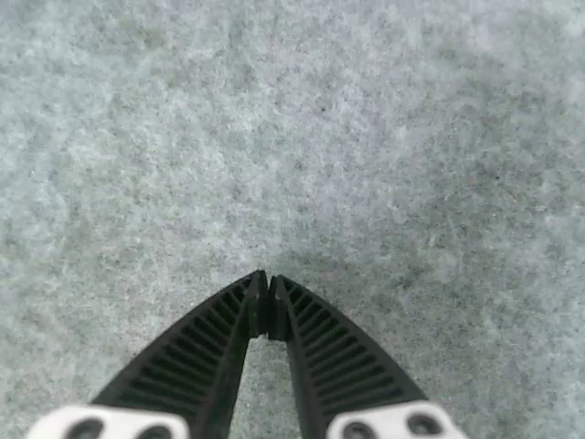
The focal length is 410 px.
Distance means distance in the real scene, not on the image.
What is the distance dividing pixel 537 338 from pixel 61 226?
0.164m

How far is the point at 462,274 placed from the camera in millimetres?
143

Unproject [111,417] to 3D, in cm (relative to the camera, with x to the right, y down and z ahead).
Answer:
(-3.0, 3.4, 7.0)

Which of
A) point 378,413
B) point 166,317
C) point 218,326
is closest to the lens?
point 378,413

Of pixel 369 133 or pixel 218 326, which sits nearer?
pixel 218 326

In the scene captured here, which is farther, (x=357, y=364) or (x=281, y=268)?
(x=281, y=268)

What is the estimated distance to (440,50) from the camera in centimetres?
15.0

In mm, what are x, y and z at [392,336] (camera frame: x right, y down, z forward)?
(35, 41, 139)

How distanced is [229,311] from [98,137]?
0.250ft

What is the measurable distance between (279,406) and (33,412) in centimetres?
7.6

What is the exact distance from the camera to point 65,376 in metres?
0.130

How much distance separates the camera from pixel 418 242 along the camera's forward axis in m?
0.142

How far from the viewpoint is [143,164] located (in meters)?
0.139

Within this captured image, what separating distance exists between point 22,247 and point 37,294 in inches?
0.63

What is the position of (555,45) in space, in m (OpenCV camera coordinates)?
(0.098, -0.062, 0.153)

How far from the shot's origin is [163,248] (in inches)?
5.38

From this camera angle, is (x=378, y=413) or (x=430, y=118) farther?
(x=430, y=118)

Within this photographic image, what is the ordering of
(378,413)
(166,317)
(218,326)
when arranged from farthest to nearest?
(166,317) > (218,326) > (378,413)

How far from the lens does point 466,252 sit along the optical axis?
144 mm

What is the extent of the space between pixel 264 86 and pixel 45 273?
0.310 feet

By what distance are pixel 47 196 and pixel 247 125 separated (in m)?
0.069

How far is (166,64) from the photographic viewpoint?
142 millimetres

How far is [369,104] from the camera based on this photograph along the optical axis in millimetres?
146
